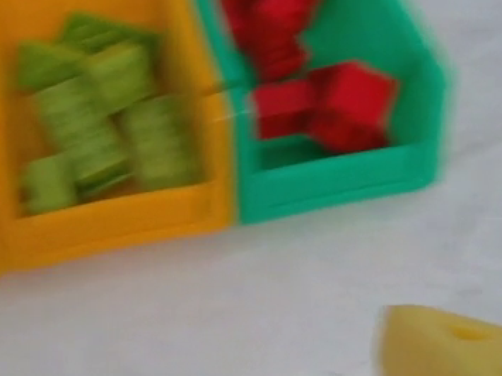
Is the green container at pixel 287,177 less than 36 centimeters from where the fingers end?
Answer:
Yes.
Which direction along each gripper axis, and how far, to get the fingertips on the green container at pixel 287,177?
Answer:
Right by 6.3 centimeters, down by 8.1 centimeters and forward by 18.4 centimeters.
